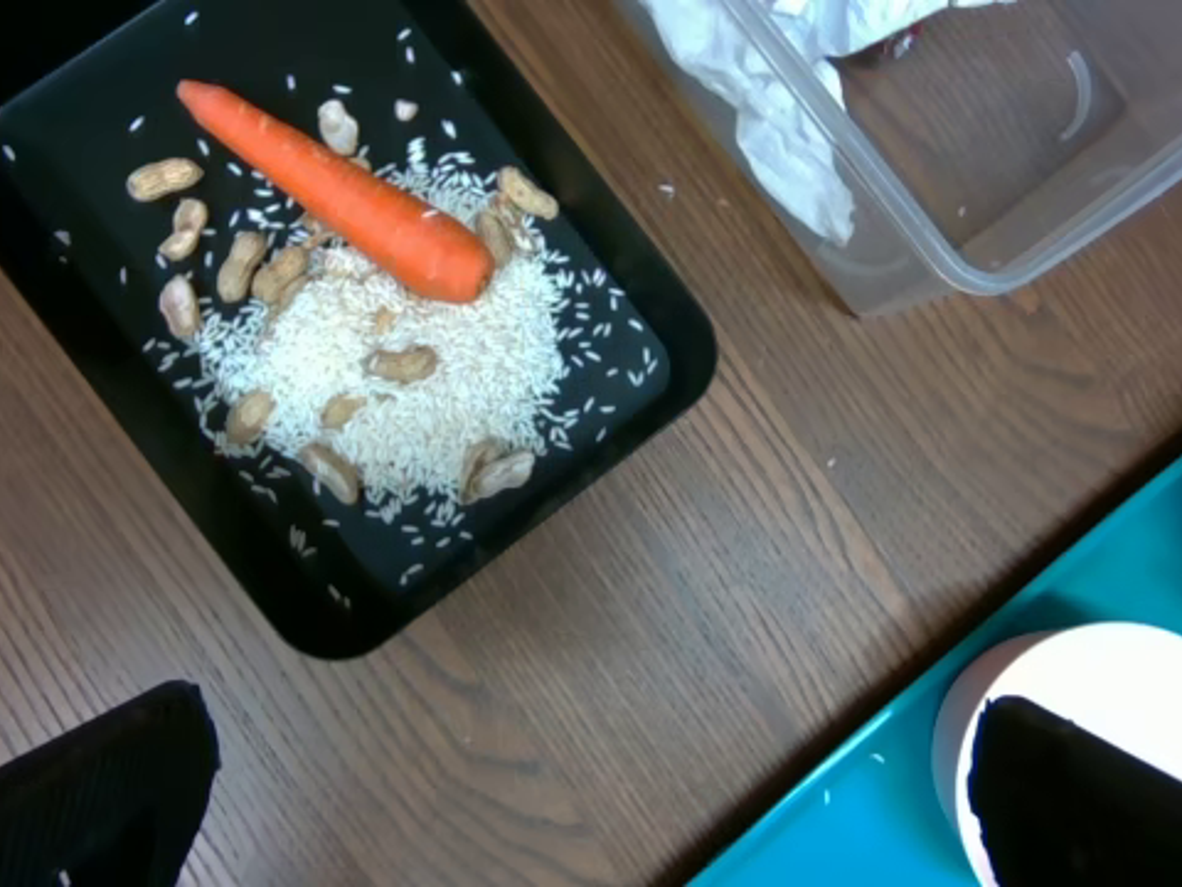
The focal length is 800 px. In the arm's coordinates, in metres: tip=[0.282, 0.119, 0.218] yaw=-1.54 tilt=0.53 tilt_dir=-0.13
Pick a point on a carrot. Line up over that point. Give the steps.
Carrot: pixel (414, 242)
Where the gripper would land: (540, 567)
Error right in the image ≈ -0.047 m
Error up in the image ≈ 0.119 m
Image right, in the arm's axes = (cos(yaw), sin(yaw)) = (cos(-1.54), sin(-1.54)) = (0.031, -1.000)
Image up, in the arm's axes = (-sin(yaw), cos(yaw)) = (1.000, 0.031)
Move = error right * image right + error up * image up = -0.047 * (0.031, -1.000) + 0.119 * (1.000, 0.031) = (0.118, 0.051) m
Goal = tip + move = (0.282, 0.119) + (0.118, 0.051) = (0.400, 0.170) m
Distance to move = sqrt(0.118^2 + 0.051^2) = 0.129 m
Lined up before the move (within 0.02 m)? 0.129 >= 0.02, so no
